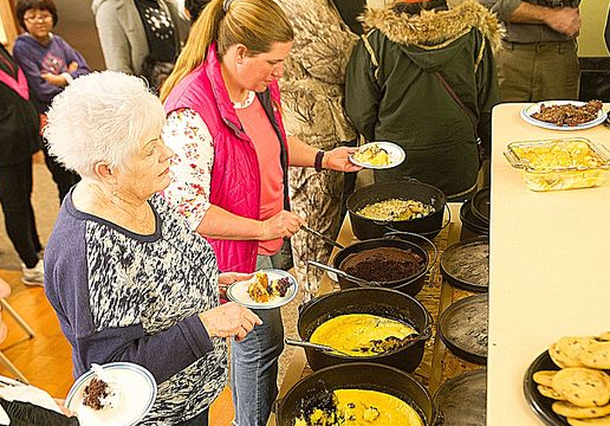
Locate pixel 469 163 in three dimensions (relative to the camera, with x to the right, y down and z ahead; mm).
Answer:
(702, -209, 2990)

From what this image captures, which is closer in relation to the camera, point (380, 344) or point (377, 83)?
point (380, 344)

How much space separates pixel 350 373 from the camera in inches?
64.0

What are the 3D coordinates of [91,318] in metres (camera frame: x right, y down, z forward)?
(-0.46, 0.23, 1.50)

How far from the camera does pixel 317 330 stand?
6.21 ft

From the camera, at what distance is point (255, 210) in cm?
228

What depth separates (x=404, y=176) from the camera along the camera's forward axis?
299 cm

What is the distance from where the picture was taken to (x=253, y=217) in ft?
7.50

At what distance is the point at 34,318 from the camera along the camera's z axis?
150 inches

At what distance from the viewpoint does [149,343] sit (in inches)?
62.0

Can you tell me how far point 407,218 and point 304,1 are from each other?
1036 millimetres

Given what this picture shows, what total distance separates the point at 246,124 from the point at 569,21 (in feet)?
6.66

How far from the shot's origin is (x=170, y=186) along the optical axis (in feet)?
6.67

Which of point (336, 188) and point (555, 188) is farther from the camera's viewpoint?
point (336, 188)

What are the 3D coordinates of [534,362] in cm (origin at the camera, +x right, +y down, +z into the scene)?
(37, 24, 114)

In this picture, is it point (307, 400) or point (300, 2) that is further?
point (300, 2)

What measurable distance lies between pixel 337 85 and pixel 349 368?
173cm

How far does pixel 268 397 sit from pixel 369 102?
1.28 meters

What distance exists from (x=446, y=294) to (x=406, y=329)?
299 millimetres

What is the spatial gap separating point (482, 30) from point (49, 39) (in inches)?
113

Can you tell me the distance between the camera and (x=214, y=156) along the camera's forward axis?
6.88 feet

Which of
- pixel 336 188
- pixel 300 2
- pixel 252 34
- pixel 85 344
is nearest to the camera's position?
pixel 85 344

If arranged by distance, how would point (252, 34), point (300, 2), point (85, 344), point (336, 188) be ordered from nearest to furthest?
1. point (85, 344)
2. point (252, 34)
3. point (300, 2)
4. point (336, 188)
